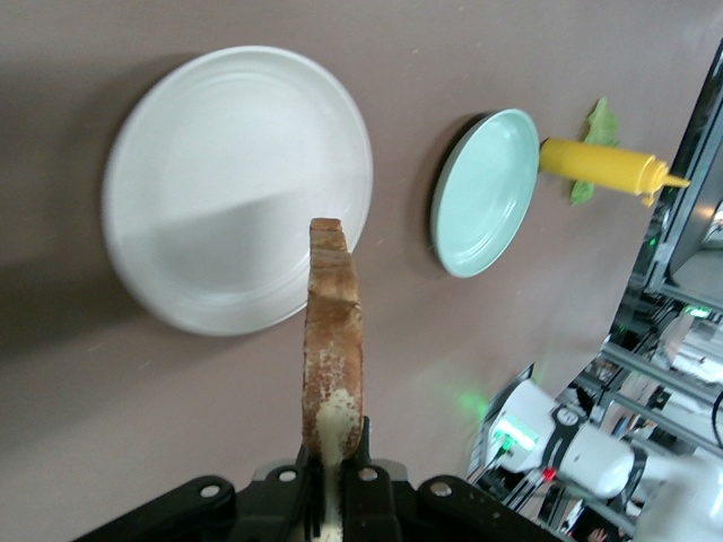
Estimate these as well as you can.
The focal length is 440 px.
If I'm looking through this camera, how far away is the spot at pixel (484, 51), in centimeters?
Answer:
approx. 45.1 cm
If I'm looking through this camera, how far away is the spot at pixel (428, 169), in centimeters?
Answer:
approx. 46.2 cm
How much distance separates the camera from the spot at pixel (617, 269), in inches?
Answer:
approx. 49.4 in
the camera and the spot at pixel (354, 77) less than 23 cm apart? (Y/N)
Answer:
N
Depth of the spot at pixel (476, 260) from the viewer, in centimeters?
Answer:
approx. 57.4 cm
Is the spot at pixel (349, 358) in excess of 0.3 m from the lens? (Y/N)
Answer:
N
